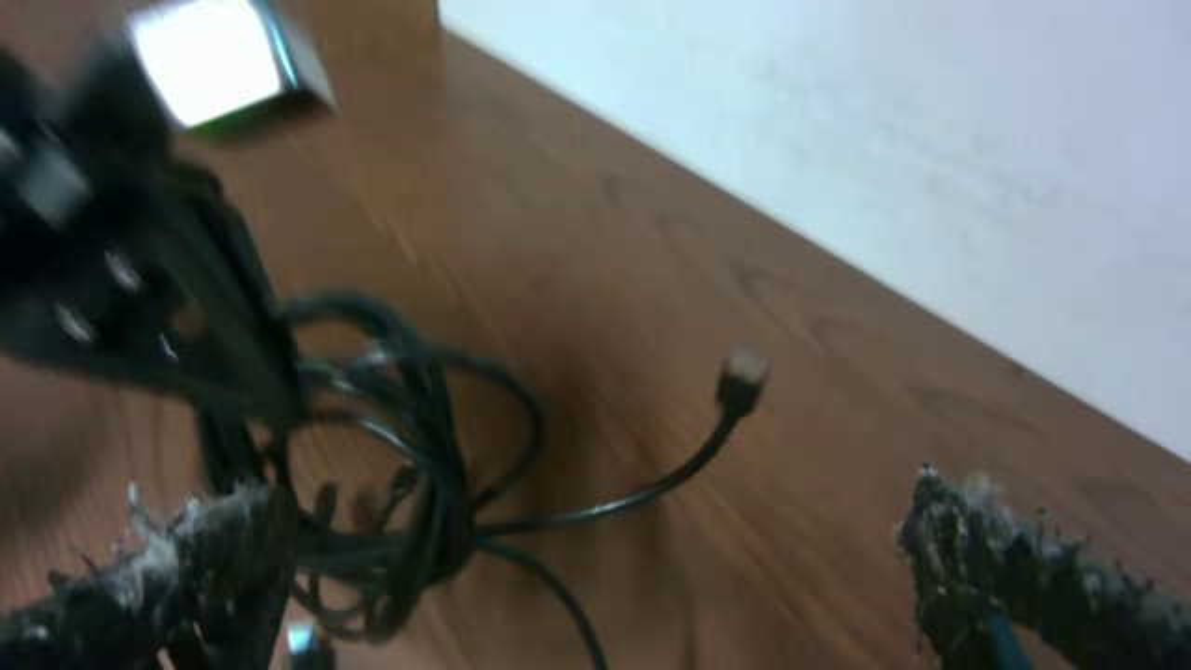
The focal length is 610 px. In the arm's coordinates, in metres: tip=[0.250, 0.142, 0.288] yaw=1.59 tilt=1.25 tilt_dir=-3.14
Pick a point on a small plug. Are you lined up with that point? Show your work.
Small plug: pixel (747, 369)
Where the gripper would land if it went straight down: below the picture
Gap right in the picture ≈ 0.150 m
Gap up in the picture ≈ 0.312 m
Picture right, in the arm's axes = (cos(yaw), sin(yaw)) = (cos(1.59), sin(1.59)) = (-0.019, 1.000)
Picture up, in the arm's axes = (-sin(yaw), cos(yaw)) = (-1.000, -0.019)
Move = gap right · picture right + gap up · picture up = 0.150 · (-0.019, 1.000) + 0.312 · (-1.000, -0.019) = (-0.315, 0.144) m
Goal = tip + move = (0.250, 0.142) + (-0.315, 0.144) = (-0.065, 0.286) m
Distance to move = √((-0.315)² + 0.144²) = 0.346 m
Lined up (within 0.02 m)? 0.346 ≥ 0.02, so no
